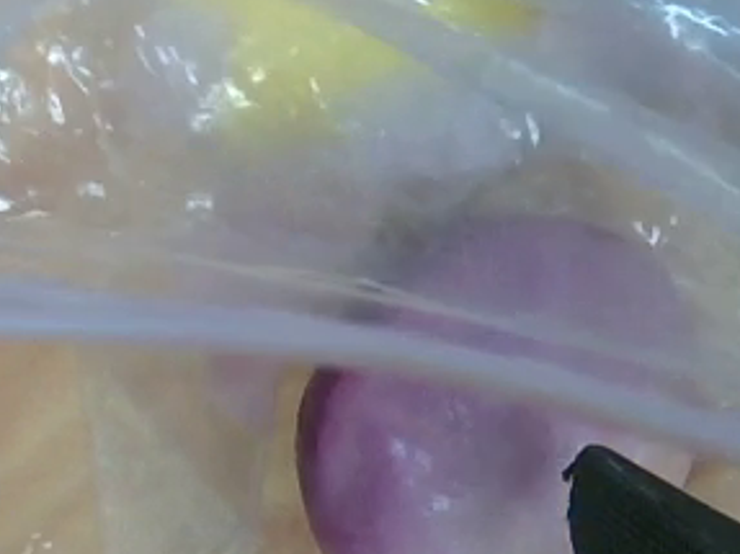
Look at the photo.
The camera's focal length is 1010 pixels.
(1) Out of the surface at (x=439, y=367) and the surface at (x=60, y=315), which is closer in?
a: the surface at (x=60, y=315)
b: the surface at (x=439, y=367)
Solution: b
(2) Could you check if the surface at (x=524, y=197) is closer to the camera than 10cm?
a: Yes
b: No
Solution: b
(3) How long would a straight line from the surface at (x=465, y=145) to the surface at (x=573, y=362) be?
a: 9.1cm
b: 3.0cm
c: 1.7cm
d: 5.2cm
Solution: d
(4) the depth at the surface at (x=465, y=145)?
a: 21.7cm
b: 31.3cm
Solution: a
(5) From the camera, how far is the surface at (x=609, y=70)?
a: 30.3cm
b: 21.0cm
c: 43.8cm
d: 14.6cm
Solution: b
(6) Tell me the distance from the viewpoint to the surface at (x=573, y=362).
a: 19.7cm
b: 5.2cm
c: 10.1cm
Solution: a
